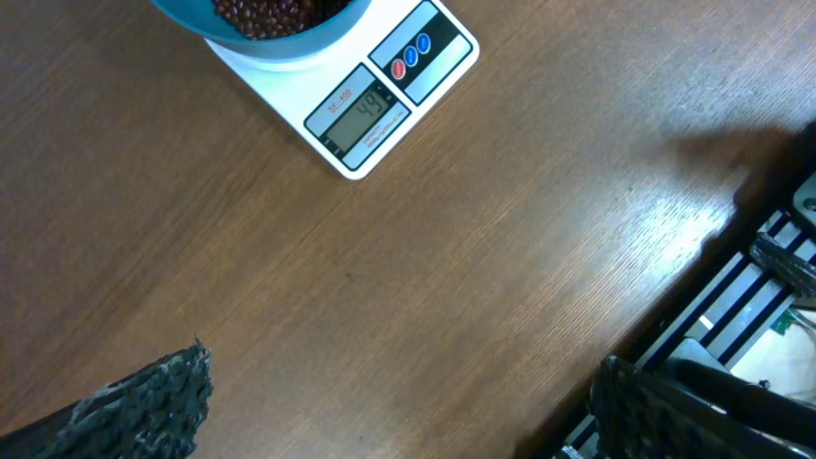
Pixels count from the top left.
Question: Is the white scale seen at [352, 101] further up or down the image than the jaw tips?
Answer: up

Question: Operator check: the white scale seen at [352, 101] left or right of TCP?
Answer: left

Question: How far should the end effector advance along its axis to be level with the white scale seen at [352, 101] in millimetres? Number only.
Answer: 266

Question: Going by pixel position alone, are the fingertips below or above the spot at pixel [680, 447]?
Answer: above

